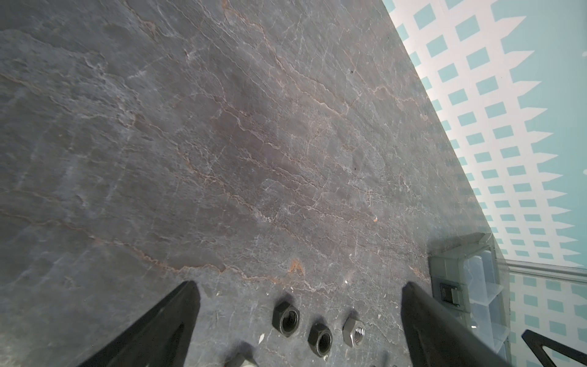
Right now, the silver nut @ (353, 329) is 16.9 centimeters from the gripper tips.
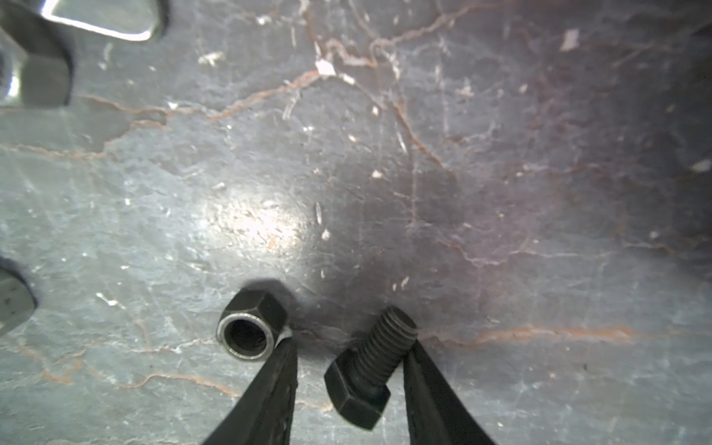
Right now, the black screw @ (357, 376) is 0.8 centimeters from the gripper tips.
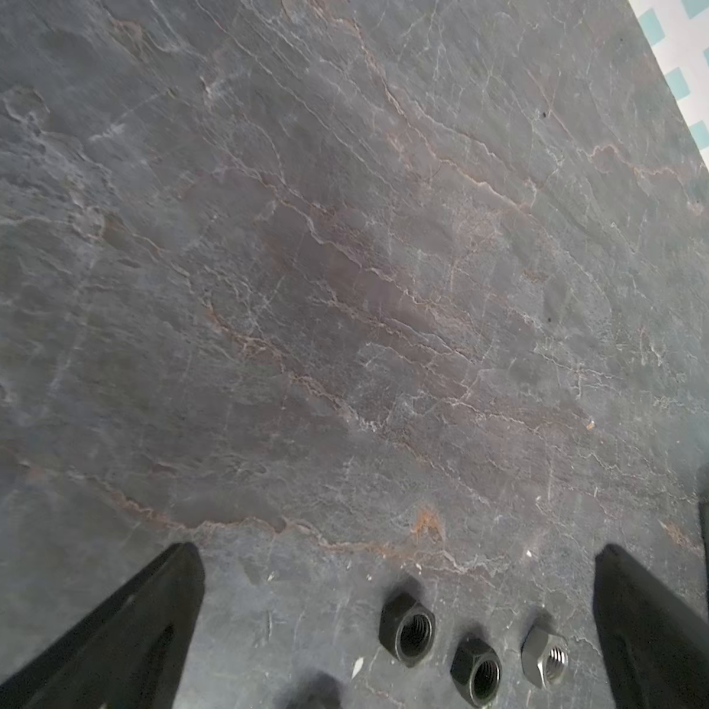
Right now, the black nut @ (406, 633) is 10.0 centimeters from the gripper tips.
